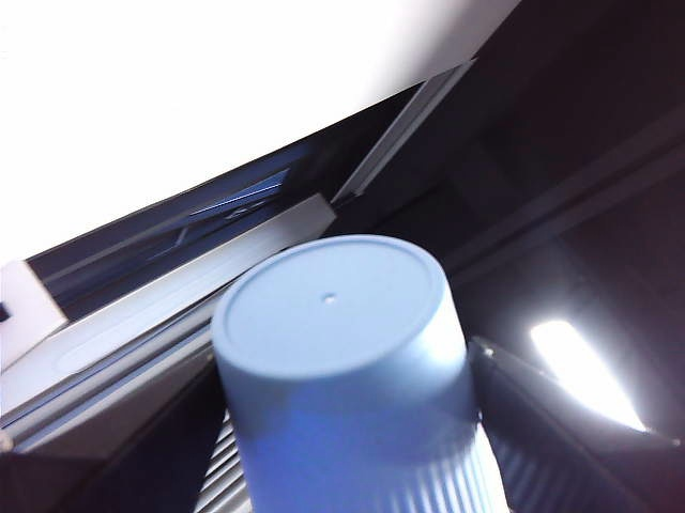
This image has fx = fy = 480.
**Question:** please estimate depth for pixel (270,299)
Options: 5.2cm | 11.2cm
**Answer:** 11.2cm

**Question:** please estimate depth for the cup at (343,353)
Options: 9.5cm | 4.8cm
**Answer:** 9.5cm

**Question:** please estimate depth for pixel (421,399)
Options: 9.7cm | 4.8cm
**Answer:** 9.7cm

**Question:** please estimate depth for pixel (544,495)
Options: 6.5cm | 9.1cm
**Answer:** 9.1cm

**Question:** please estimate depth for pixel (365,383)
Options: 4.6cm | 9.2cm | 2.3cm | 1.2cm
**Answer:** 9.2cm

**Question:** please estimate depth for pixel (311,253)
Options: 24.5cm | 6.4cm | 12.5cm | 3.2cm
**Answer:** 12.5cm

